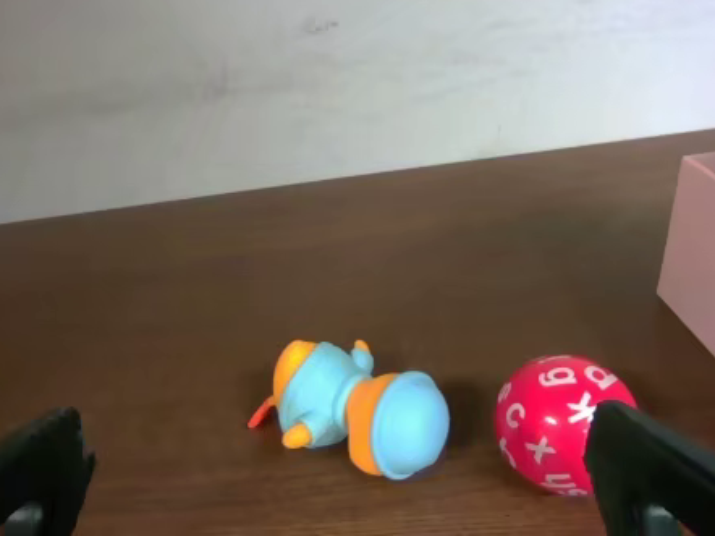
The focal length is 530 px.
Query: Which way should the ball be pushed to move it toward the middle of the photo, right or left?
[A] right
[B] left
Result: B
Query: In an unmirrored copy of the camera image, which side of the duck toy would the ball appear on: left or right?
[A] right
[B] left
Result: A
